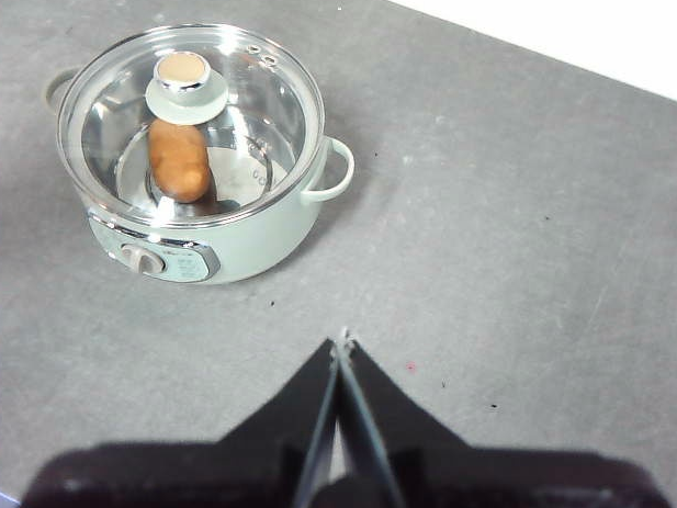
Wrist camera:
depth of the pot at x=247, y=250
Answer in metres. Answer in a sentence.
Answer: Along the camera's viewing axis, the pot at x=247, y=250 is 0.461 m out.
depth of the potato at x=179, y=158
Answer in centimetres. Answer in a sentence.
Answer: Relative to the camera, the potato at x=179, y=158 sits at a depth of 46.3 cm.
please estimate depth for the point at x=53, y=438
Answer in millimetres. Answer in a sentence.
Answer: The estimated depth of the point at x=53, y=438 from the camera is 456 mm.
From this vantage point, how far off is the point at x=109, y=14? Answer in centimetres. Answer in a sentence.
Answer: From the lens, the point at x=109, y=14 is about 70.5 cm away.
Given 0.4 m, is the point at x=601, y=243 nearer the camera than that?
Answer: no
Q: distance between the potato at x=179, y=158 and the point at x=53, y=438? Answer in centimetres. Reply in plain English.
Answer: Straight-line distance, the potato at x=179, y=158 to the point at x=53, y=438: 28.1 cm.
